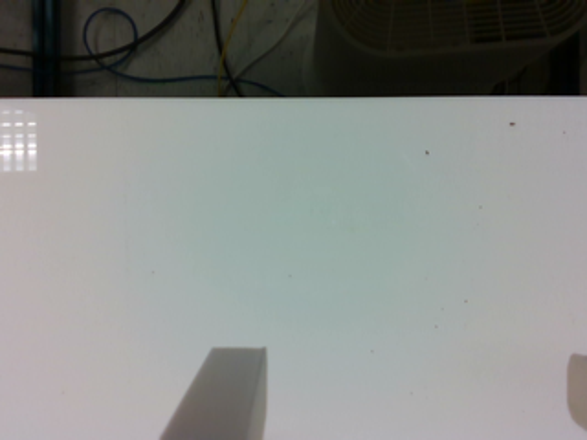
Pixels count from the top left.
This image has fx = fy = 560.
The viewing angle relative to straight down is 0 degrees.
